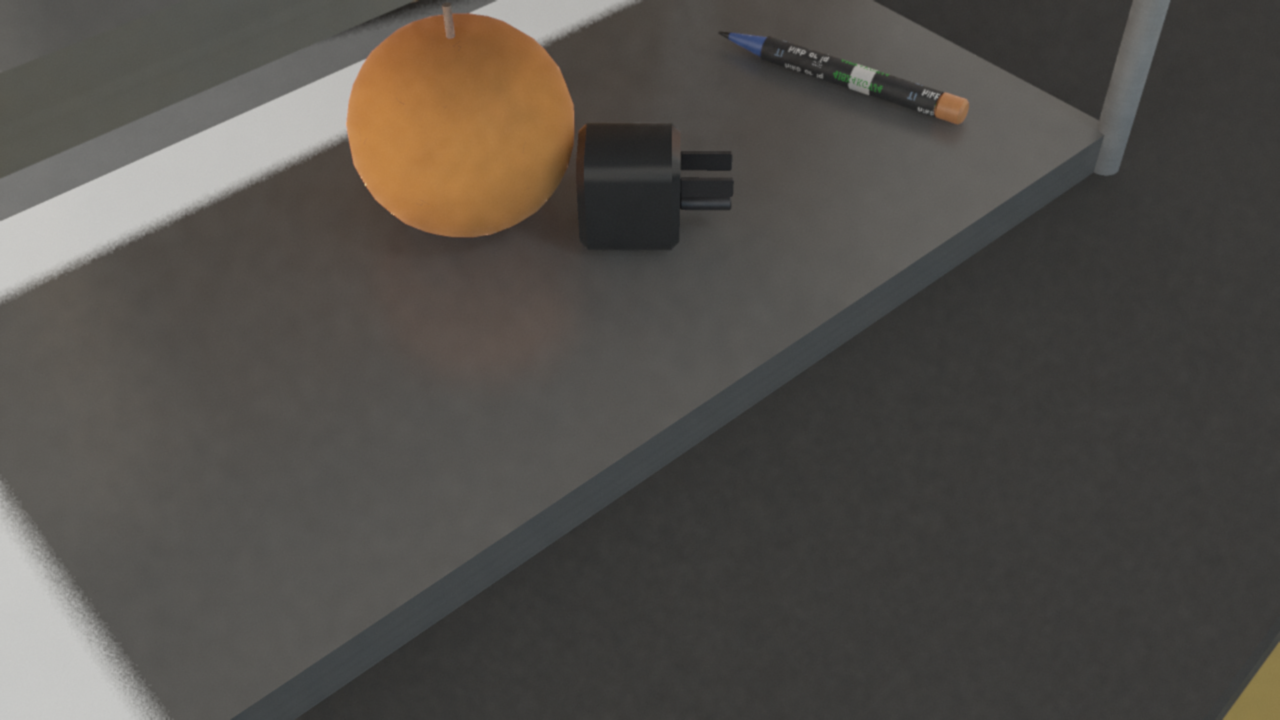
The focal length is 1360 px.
> Compute the depth of the pen seen at <855, 76> in camera coordinates.
472 millimetres
> Estimate, in the real 3D scene, the distance from the pen seen at <855, 76> to the surface at <499, 474>.
204 millimetres
> Distance of the plug seen at <642, 185> from camera < 300 millimetres? Return a boolean.
False
> Say which is more distant from the camera: the surface at <90, 686> or the surface at <125, 402>.
The surface at <125, 402>
> Now determine: the surface at <732, 626> or the surface at <505, 312>, which is farther from the camera?
The surface at <505, 312>
> In terms of depth, which comes first from the camera: the surface at <499, 474> or the surface at <752, 10>?
The surface at <499, 474>
> Let me know the depth of the surface at <481, 412>.
374 millimetres
